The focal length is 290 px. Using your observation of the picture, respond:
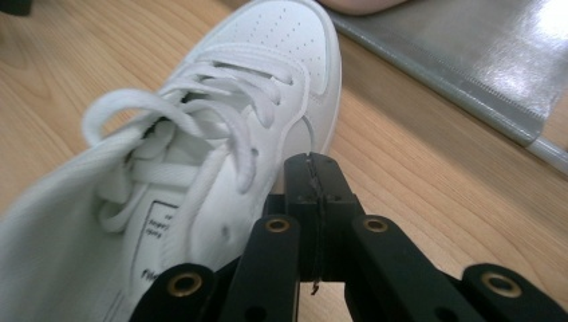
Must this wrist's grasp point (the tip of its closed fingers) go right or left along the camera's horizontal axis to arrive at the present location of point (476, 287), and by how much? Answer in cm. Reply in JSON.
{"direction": "right", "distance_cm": 2.7}

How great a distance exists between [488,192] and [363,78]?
0.377ft

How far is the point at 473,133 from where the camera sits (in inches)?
8.03

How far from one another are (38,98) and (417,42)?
0.293 m

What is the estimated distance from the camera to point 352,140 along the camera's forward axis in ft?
0.653

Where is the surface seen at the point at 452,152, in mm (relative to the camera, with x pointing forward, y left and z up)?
(197, -115, 5)

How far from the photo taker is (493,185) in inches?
7.35

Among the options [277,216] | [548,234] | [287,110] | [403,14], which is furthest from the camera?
[403,14]

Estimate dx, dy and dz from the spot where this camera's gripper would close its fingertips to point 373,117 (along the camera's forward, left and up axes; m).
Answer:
(0.095, -0.055, 0.037)

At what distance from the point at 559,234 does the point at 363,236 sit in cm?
18.5

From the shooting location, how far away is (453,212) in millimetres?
178

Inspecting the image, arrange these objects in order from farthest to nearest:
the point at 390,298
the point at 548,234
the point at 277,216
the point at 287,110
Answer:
the point at 548,234, the point at 287,110, the point at 277,216, the point at 390,298

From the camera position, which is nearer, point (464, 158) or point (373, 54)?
point (464, 158)

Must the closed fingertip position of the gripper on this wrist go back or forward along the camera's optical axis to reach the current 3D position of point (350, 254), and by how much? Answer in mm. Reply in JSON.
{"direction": "back", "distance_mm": 40}

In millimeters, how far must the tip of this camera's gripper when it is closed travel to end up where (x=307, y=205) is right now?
34

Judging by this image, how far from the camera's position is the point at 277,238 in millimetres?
66

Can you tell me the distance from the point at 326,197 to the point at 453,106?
18.2cm

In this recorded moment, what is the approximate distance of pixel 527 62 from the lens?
23.3 cm

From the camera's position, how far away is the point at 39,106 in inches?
8.02

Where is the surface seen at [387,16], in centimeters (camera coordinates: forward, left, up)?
(25.2, -9.1, 12.4)

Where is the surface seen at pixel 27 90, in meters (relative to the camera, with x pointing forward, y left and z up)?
(0.210, 0.186, 0.050)

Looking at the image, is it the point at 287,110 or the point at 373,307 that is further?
the point at 287,110

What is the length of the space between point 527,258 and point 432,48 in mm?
164

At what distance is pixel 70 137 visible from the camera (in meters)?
0.194

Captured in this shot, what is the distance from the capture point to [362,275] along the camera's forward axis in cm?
6.6

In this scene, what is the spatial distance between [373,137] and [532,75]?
0.476 ft

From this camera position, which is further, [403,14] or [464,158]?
[403,14]
